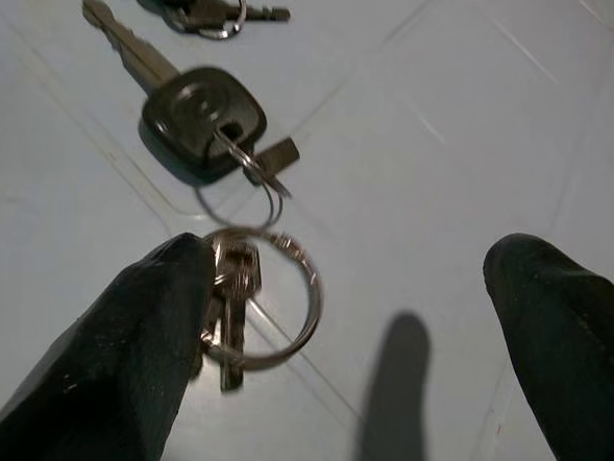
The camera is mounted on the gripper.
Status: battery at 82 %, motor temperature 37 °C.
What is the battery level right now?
82 %

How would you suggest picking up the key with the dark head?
Grip it gently by its wide dark head and lift slowly, since it may bring the attached ring along.

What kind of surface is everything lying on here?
Everything is lying on a smooth, pale grey or white surface with thin lines across it.

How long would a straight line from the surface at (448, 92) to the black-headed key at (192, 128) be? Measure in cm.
12.2 centimetres.

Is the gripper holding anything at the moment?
No, the two dark fingers are open with nothing held between them.

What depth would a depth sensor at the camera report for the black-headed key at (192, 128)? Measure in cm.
12.1 centimetres.

